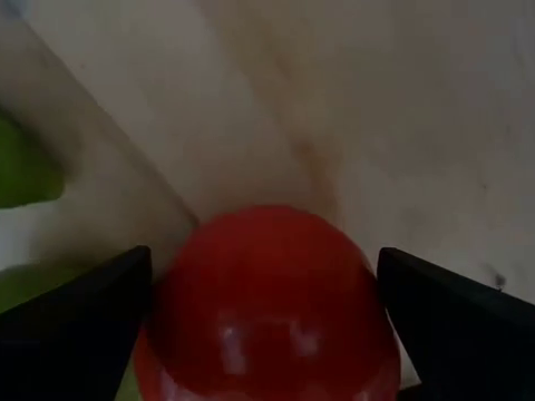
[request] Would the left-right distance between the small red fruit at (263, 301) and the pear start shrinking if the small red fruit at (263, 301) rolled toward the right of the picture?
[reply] no
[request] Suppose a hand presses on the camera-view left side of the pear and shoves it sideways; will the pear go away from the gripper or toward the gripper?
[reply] toward the gripper
